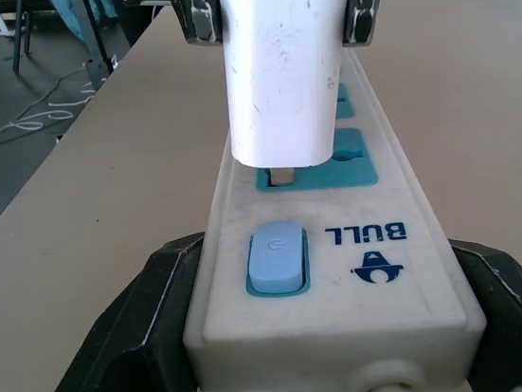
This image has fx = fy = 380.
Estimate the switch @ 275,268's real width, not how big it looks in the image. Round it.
0.01 metres

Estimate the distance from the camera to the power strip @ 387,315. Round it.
0.07 metres

